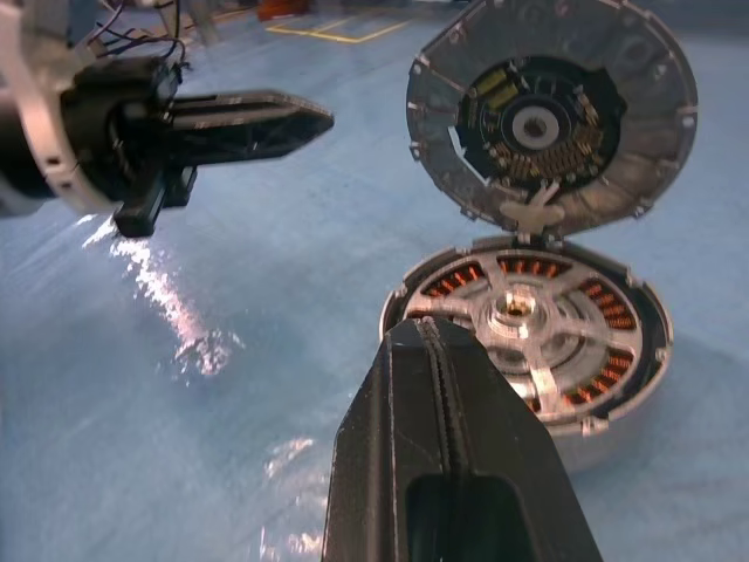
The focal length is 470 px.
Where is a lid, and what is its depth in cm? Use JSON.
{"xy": [552, 108], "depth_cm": 14.8}
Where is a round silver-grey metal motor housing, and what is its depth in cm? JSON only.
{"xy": [578, 334], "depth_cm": 15.4}
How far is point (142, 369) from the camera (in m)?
0.228
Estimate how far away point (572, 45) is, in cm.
13.2
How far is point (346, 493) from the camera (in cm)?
6.0
